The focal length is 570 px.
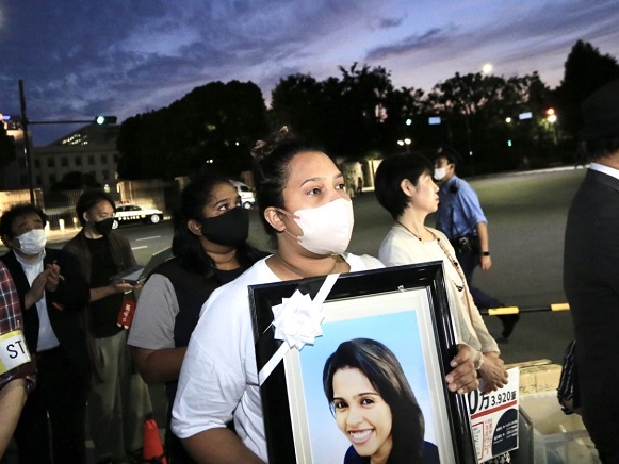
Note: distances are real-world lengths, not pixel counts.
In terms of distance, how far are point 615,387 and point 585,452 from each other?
180 centimetres

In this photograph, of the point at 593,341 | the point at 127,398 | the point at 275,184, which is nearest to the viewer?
the point at 275,184

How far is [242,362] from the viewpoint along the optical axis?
165 centimetres

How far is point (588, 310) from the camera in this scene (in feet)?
7.68

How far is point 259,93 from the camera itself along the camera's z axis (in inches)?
2185

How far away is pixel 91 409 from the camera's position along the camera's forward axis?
4483 mm

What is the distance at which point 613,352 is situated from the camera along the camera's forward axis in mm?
2254

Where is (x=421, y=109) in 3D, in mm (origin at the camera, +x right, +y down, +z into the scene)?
(15307, -17215, 81168)

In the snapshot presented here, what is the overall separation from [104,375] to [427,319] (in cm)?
354

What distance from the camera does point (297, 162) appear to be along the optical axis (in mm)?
1921

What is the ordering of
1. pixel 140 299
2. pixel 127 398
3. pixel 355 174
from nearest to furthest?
pixel 140 299 < pixel 127 398 < pixel 355 174

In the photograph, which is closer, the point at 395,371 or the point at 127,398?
the point at 395,371

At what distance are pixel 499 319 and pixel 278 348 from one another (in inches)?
264

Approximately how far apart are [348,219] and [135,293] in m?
2.93

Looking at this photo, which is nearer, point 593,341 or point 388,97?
point 593,341

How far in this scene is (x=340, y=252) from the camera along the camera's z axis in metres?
1.92

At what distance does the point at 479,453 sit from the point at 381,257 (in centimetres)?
111

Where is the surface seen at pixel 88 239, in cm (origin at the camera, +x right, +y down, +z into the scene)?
(-180, 7, 446)

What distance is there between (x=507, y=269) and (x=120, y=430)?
8.28m

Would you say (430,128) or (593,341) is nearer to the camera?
(593,341)

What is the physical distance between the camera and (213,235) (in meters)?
2.96

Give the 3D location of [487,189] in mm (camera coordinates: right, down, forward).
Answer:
(10176, -2517, 34801)

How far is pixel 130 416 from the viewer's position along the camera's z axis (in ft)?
15.3
